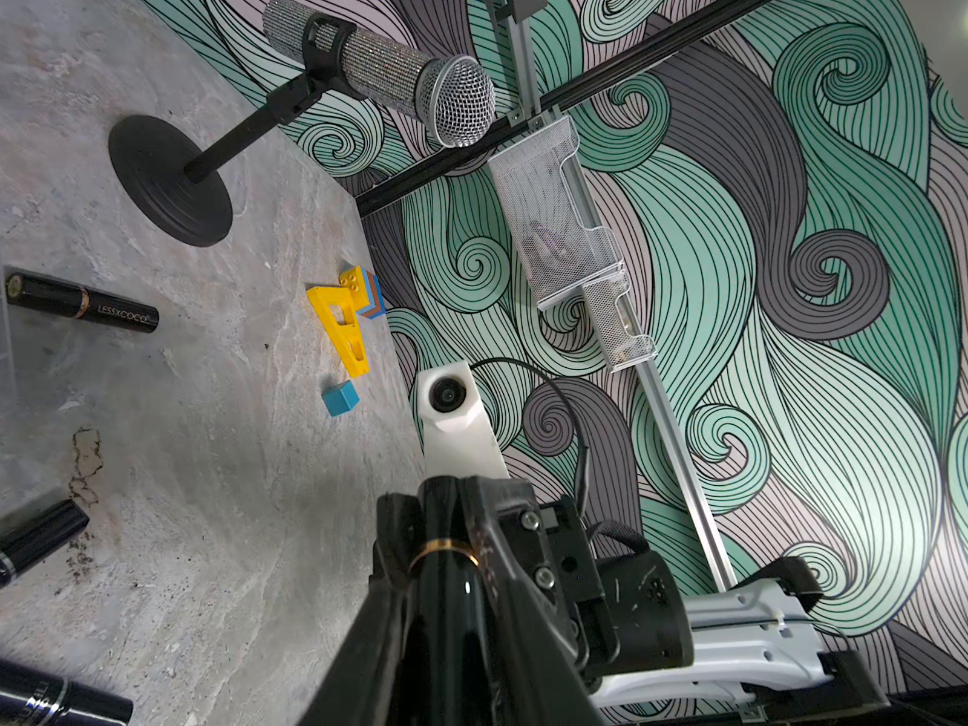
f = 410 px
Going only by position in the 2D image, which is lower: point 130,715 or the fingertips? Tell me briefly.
Point 130,715 is lower in the 2D image.
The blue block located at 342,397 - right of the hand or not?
No.
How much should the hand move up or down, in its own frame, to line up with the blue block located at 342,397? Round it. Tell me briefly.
Go 0.17 meters down.
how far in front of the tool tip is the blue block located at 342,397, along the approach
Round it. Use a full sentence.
The remaining forward travel before the fingers are even with the blue block located at 342,397 is 0.37 meters.
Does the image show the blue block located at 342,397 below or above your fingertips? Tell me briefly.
In the image, the blue block located at 342,397 is above the fingertips.
